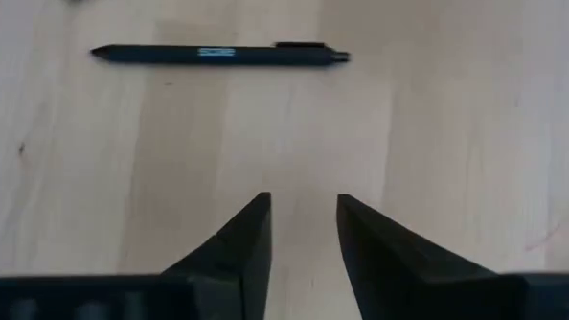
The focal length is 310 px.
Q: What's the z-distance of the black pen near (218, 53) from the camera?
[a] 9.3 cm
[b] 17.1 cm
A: b
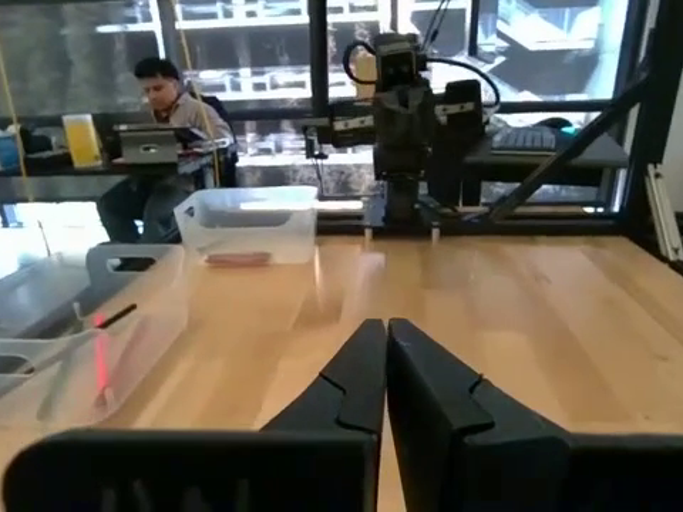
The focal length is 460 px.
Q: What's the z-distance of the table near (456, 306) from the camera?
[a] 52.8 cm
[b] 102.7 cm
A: a
